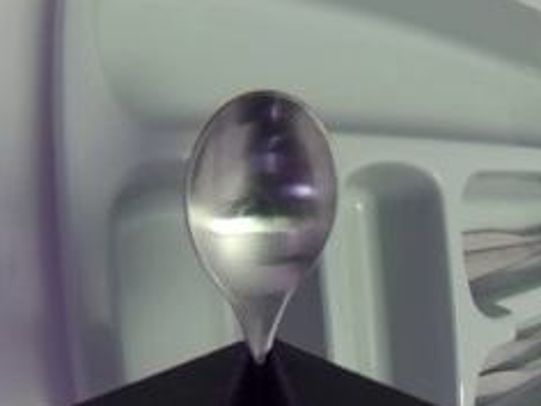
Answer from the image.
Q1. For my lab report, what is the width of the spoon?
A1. 0.027 metres

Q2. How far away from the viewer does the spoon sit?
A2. 0.092 metres

